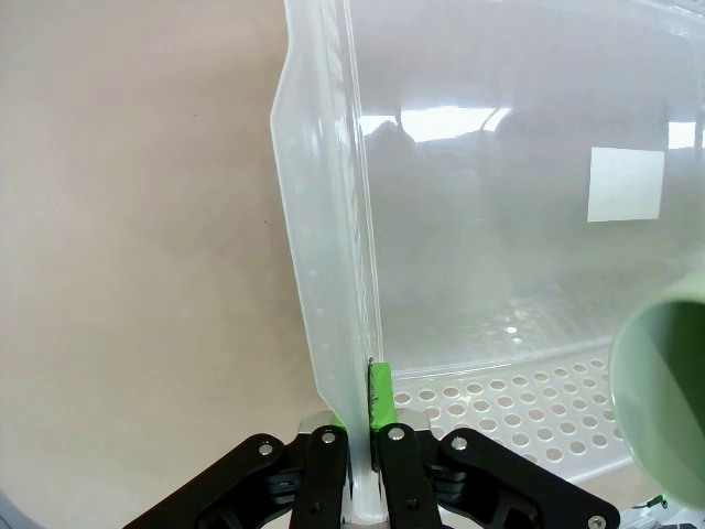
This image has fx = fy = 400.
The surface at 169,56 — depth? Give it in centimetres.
13 cm
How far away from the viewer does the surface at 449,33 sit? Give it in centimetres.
13 cm
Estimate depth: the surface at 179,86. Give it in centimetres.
14 cm
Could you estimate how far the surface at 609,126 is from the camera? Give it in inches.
6 in
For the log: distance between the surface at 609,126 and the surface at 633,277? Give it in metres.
0.08 m
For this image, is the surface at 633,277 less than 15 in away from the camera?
Yep
